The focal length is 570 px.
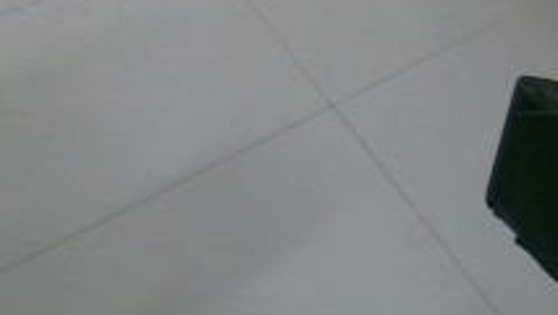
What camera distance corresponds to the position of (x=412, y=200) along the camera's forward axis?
21.7 cm

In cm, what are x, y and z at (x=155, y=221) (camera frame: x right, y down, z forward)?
(-4.1, 2.1, 18.3)

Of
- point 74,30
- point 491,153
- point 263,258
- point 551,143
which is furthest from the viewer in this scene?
point 491,153

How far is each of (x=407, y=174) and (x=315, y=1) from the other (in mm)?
85

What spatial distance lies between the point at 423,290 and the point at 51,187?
0.420 ft

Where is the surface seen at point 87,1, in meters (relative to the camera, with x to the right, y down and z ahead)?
(-0.076, -0.062, 0.217)

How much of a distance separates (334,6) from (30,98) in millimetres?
135

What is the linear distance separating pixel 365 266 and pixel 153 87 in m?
0.10

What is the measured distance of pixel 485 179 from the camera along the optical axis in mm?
230

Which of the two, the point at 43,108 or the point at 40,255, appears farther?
the point at 43,108

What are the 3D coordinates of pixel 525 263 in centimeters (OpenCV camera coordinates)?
(8.5, 3.7, 21.8)

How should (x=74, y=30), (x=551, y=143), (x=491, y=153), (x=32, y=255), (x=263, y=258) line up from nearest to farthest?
(x=551, y=143), (x=32, y=255), (x=263, y=258), (x=74, y=30), (x=491, y=153)

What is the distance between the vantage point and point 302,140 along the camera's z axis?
215 mm

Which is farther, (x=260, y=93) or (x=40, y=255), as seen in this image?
(x=260, y=93)

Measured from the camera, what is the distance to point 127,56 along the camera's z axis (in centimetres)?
21.0

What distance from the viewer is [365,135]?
0.736 ft

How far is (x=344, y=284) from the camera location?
19.3cm

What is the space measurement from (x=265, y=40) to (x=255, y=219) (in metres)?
0.08

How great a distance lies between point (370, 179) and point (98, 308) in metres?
0.11

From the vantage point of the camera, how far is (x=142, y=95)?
0.20 m

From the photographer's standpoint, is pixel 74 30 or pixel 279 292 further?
pixel 74 30

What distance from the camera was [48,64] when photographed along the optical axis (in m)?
0.20

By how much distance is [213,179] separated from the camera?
0.645 feet
